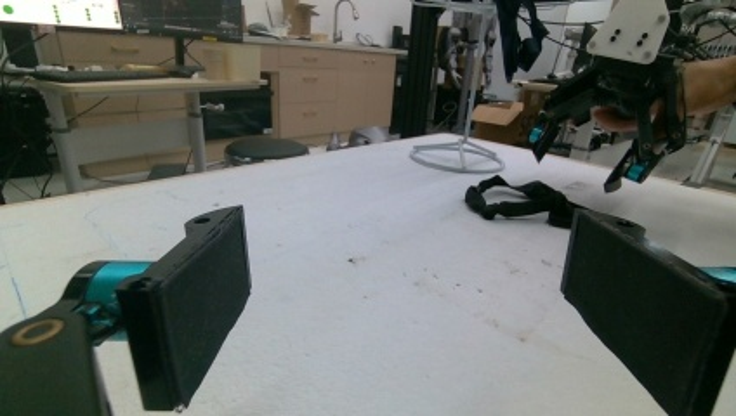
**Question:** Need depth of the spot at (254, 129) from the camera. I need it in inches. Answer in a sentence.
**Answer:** The distance between the lens and the spot at (254, 129) is 112 inches.

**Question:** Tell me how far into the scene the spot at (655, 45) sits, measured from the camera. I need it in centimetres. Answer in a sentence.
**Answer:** The distance between the lens and the spot at (655, 45) is 30 centimetres.

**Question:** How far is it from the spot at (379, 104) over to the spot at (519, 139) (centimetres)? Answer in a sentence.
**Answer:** Measured point to point, the spot at (379, 104) and the spot at (519, 139) are 159 centimetres apart.

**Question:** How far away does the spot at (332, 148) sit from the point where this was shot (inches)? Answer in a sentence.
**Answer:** The depth of the spot at (332, 148) is 110 inches.

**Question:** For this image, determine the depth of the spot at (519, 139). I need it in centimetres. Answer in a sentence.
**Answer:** The z-distance from the camera to the spot at (519, 139) is 232 centimetres.

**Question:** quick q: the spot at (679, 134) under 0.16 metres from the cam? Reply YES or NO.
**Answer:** NO.

